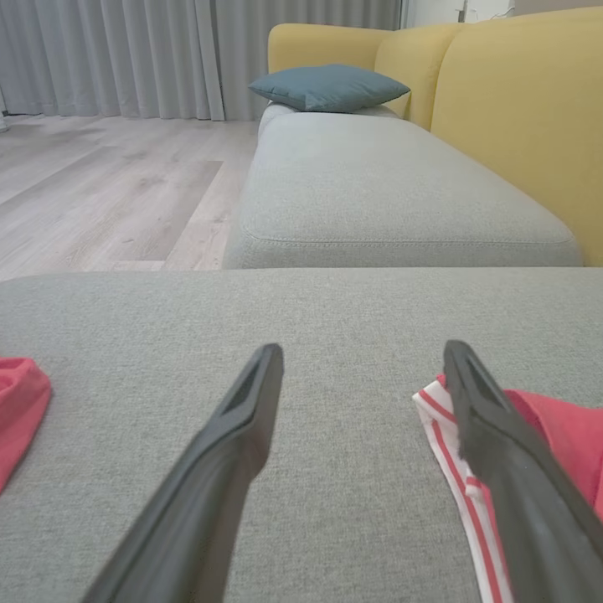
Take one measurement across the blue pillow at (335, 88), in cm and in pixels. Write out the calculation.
Actual span ~ 65.0 cm
Opposite edges: (249, 88), (408, 88)
Span in the image = 408 - 249 = 159 px
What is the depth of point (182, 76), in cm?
313.5
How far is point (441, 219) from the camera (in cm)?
61.7
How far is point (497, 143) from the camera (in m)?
1.00
